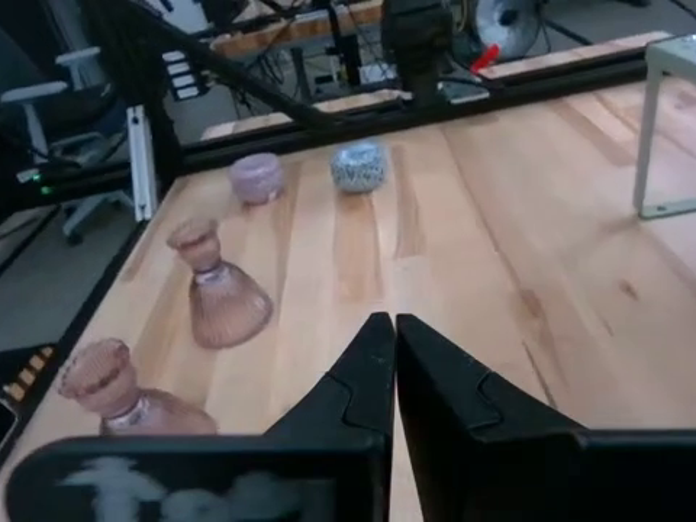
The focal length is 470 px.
Input: Estimate the small grey cup's real width, not how big it looks in the image. Round it. Answer in a sentence.
Output: In reality, the small grey cup is 0.06 m wide.
Input: Grasp planning: width of the pale patterned holder at 254,174? Round it. Answer in a sentence.
Output: From the image, the width of the pale patterned holder at 254,174 is estimated at 0.06 m.
